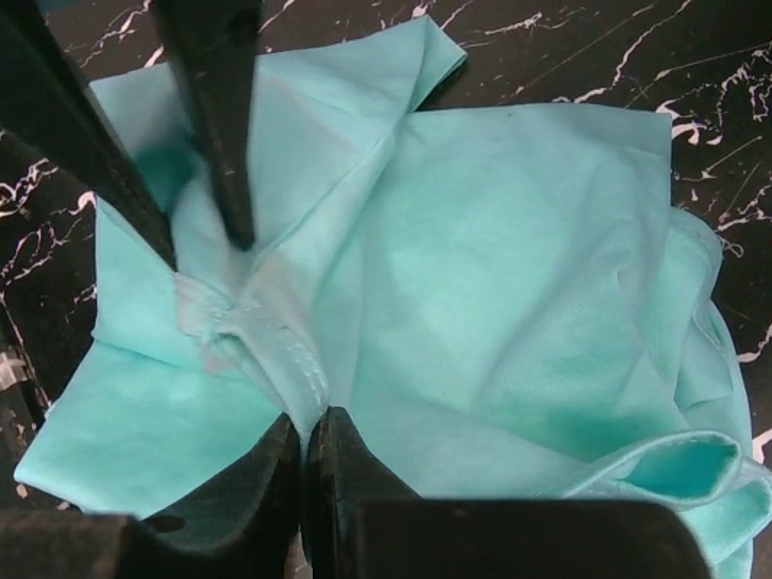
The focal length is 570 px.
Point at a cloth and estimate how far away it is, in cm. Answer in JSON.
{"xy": [483, 281], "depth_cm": 22.8}
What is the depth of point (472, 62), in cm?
28.1
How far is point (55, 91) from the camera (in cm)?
11.1
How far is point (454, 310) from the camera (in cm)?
22.8
